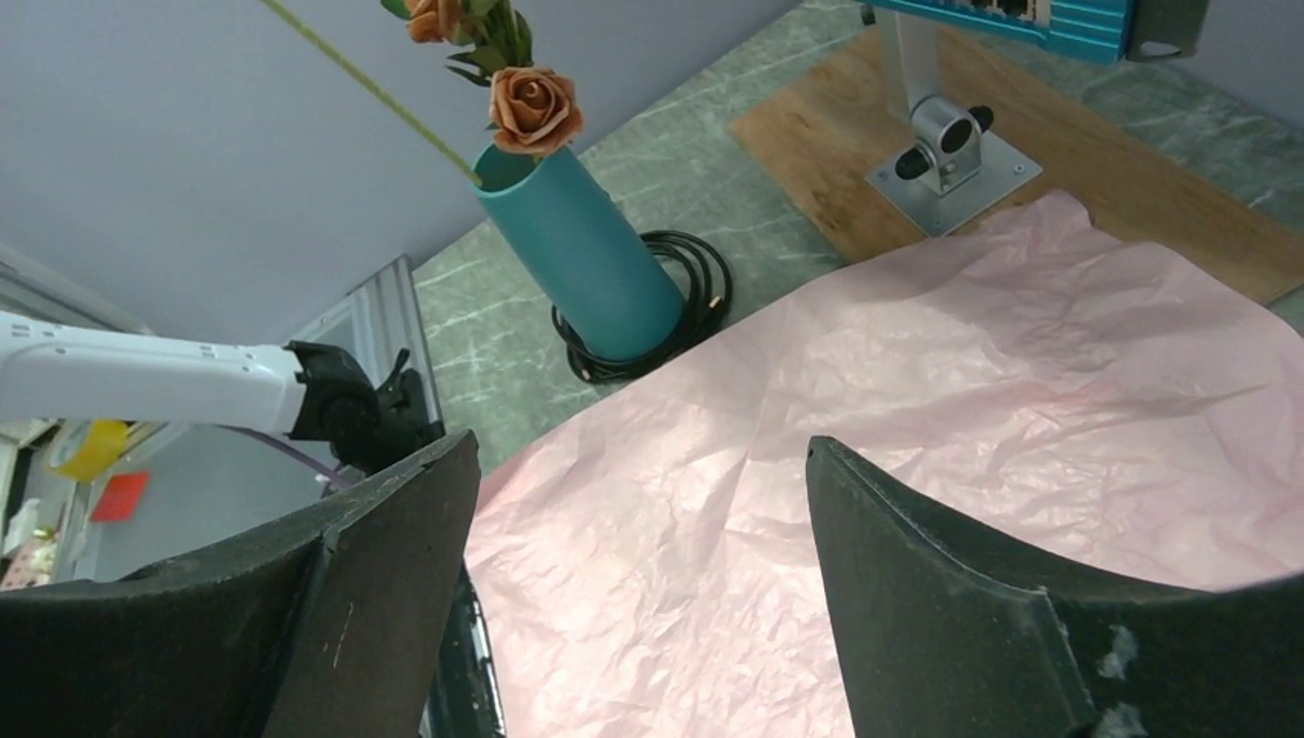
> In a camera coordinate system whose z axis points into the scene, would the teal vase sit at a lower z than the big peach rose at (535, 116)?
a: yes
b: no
b
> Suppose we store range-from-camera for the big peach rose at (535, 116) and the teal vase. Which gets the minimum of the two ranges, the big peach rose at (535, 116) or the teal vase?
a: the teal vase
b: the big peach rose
b
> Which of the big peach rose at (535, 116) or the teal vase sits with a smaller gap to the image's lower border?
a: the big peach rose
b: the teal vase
b
